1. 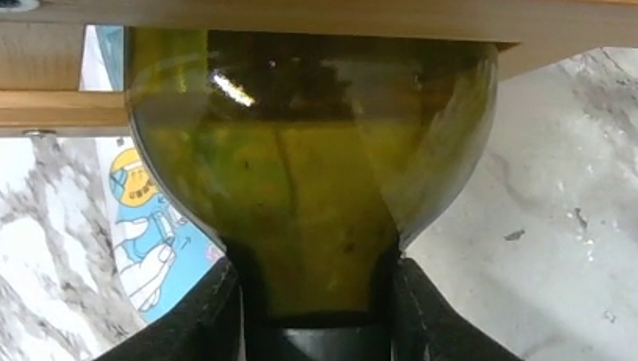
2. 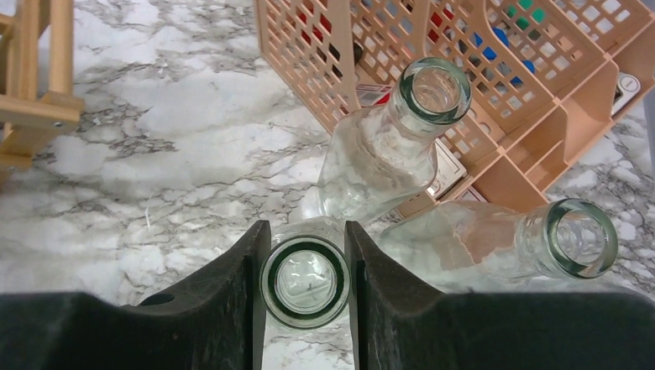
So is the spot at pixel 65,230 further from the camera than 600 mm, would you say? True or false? False.
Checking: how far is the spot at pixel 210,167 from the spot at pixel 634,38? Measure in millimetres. Just about 485 mm.
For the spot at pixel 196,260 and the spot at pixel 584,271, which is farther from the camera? The spot at pixel 196,260 is the farther one.
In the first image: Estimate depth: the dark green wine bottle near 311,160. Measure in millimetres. Its depth is about 113 mm.
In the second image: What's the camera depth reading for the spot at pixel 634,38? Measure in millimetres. It's roughly 399 mm from the lens.
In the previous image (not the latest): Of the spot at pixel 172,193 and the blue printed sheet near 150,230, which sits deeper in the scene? I think the blue printed sheet near 150,230.
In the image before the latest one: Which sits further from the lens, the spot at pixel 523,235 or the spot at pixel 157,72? The spot at pixel 523,235 is further.
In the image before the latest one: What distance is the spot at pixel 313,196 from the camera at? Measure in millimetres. Depth: 117 mm.
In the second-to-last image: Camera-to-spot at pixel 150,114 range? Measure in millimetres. I'd estimate 121 mm.
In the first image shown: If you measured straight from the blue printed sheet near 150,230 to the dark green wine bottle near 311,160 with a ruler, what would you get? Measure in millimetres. Around 160 mm.
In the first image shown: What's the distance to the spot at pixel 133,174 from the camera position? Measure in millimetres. Maybe 264 mm.
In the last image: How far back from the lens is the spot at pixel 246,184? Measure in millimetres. 384 mm from the camera.
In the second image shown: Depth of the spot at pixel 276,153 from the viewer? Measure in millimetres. Roughly 395 mm.
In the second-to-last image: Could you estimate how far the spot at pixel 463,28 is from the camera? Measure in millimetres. The spot at pixel 463,28 sits about 93 mm away.
